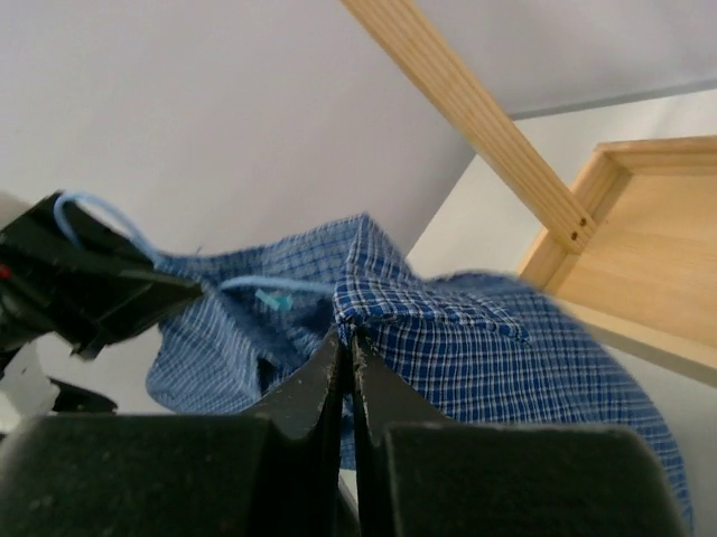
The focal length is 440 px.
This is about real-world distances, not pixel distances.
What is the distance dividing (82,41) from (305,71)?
353mm

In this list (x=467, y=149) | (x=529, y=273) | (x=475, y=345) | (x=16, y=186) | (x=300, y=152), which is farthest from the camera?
(x=467, y=149)

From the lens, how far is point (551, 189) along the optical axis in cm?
51.3

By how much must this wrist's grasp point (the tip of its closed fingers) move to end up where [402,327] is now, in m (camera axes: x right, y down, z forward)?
(0.019, -0.001, 0.006)

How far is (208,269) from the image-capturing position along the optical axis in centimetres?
28.9

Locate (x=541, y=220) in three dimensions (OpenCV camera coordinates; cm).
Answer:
(22.3, -6.2, 53.2)

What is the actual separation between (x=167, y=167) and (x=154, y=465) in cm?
80.1

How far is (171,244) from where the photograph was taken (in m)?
0.772

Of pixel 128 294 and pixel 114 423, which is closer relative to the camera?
pixel 114 423

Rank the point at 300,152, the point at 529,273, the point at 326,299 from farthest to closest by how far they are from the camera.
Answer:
the point at 300,152
the point at 529,273
the point at 326,299

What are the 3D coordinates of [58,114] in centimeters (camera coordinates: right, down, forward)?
(-46.0, -24.2, 66.6)

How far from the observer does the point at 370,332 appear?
5.79 inches

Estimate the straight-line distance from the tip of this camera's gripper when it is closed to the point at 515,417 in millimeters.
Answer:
88

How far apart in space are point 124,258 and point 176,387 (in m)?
0.106

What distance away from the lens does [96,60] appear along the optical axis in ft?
2.206

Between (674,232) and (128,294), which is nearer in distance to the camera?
(128,294)

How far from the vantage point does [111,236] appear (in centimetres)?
29.6

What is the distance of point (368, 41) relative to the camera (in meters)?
0.835

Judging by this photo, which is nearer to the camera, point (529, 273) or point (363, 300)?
point (363, 300)

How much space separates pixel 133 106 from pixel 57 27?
14.0 cm

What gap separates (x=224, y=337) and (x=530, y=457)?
27.1 cm

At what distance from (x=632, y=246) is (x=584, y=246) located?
2.31 inches

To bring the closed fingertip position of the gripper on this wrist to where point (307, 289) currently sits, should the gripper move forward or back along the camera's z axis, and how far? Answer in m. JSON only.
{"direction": "forward", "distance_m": 0.113}

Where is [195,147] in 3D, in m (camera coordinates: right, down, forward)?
(-0.282, -0.216, 0.755)

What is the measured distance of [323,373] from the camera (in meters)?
0.101

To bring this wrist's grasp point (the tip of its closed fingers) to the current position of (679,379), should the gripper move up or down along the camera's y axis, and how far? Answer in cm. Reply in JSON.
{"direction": "down", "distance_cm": 7.7}

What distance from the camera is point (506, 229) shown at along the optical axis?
0.694 m
